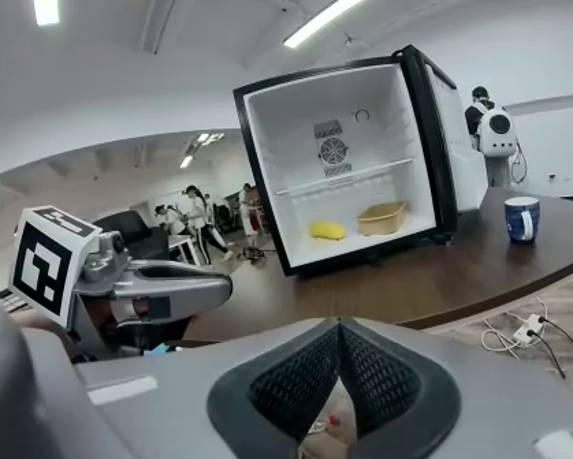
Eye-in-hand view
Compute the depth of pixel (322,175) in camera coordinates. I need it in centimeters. Around 65.8cm.
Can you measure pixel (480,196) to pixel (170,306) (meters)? Roughly 0.677m.
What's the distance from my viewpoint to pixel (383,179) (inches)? Around 24.8in.
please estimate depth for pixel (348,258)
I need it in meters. Estimated at 0.489m.
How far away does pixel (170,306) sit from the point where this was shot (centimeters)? I'd say 16.7cm.
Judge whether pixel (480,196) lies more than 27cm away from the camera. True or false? true
